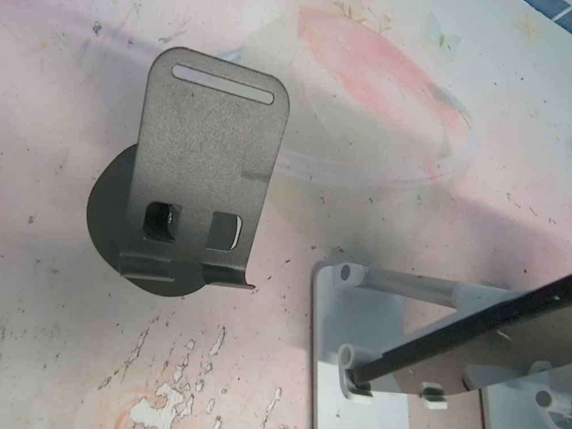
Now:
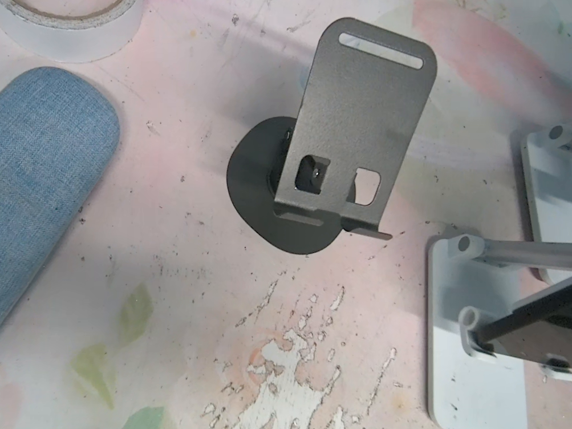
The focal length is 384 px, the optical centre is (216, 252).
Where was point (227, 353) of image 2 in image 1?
[87, 423]
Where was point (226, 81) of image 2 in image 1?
[86, 101]
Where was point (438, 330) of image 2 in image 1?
[323, 365]
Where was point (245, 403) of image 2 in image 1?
out of view
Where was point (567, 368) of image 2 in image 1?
[441, 396]
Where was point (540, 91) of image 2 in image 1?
[424, 104]
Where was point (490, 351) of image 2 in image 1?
[366, 390]
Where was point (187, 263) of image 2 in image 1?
[36, 321]
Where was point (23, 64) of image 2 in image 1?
out of view
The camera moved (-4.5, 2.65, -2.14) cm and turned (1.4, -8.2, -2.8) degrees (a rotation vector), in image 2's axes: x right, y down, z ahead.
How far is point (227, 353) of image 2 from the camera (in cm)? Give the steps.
Same point in image 1: (87, 423)
Lens distortion: small, but non-square pixels can throw off triangulation
Depth ≈ 21.1 cm
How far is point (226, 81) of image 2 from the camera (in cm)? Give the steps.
Same point in image 1: (86, 101)
Lens distortion: small, but non-square pixels can throw off triangulation
Depth ≈ 25.2 cm
